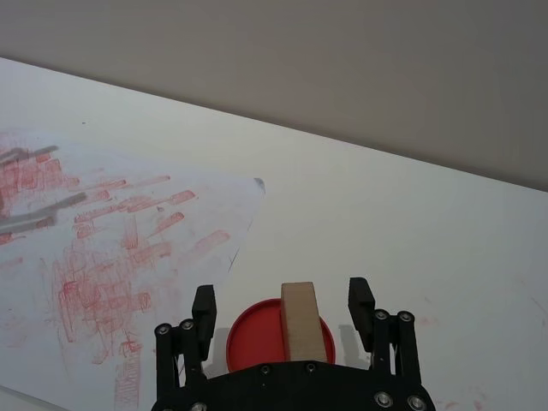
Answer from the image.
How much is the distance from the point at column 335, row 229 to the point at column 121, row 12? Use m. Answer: 0.327
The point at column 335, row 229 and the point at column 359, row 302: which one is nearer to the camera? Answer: point at column 359, row 302
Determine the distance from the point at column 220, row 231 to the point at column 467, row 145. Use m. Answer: 0.250
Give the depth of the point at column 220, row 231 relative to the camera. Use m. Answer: 0.271
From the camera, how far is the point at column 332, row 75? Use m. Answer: 0.327
